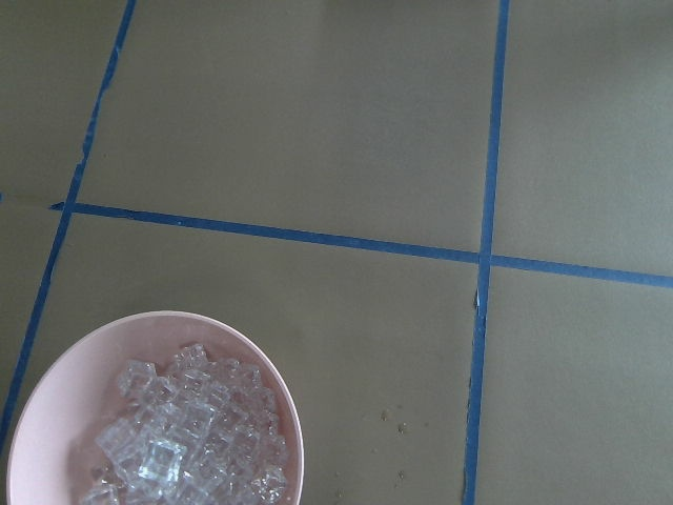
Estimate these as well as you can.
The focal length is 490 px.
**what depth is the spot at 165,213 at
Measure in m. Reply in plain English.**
The spot at 165,213 lies at roughly 0.471 m from the camera.

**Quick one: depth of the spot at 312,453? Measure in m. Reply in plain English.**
The spot at 312,453 has a depth from the camera of 0.409 m.

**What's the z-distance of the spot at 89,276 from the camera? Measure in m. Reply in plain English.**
In this image, the depth of the spot at 89,276 is roughly 0.459 m.

